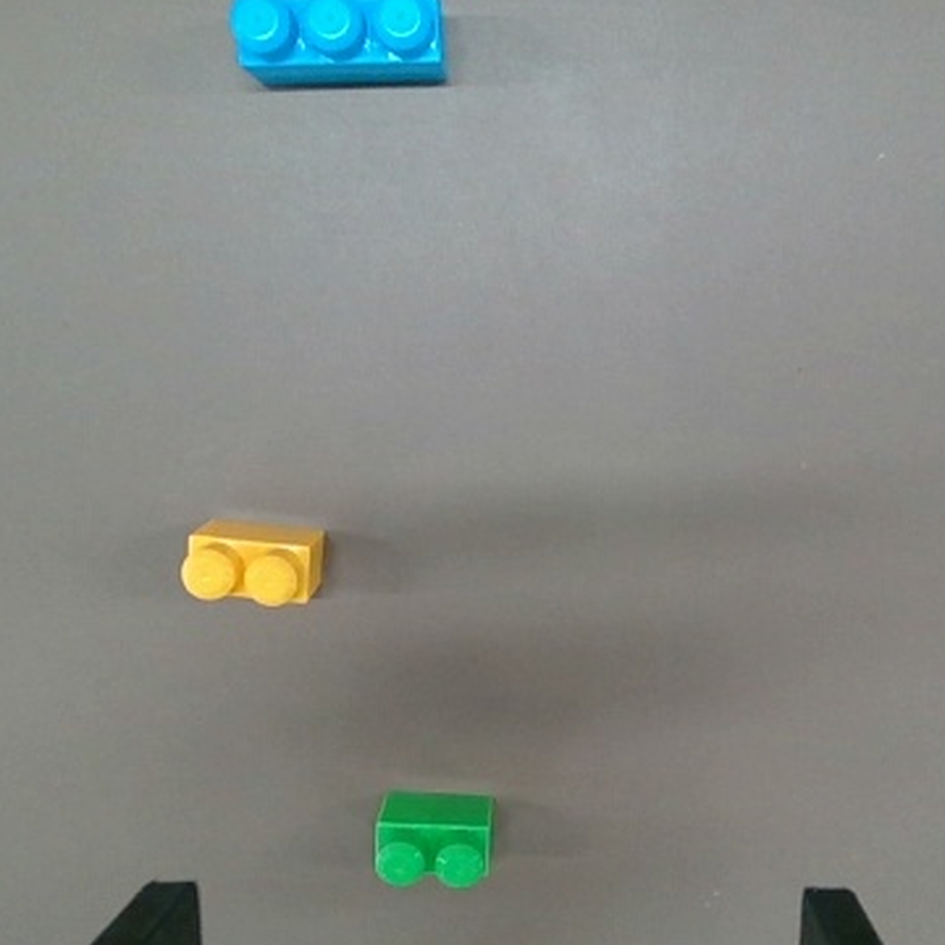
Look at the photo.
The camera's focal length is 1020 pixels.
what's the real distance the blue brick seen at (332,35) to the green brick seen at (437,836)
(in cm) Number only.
40.9
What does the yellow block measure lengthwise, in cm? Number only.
6.8
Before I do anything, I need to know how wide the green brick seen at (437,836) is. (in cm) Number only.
6.3
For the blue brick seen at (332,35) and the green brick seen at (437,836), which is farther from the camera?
green brick
